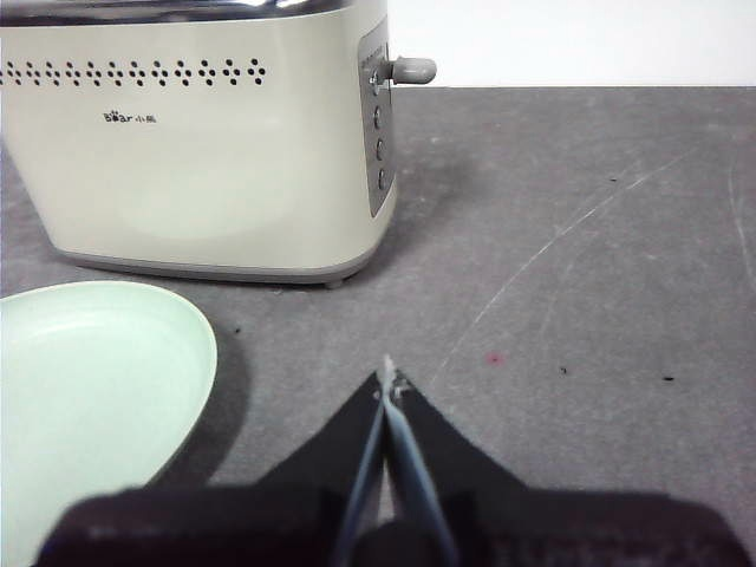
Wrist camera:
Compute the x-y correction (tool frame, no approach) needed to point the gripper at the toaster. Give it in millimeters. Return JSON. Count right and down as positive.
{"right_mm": -107, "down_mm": -39}

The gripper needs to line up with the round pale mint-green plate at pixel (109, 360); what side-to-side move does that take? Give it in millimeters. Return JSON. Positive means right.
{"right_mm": -159}

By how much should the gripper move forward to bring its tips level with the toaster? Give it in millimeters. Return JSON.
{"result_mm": 191}

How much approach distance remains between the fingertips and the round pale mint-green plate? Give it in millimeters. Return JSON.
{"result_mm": 154}

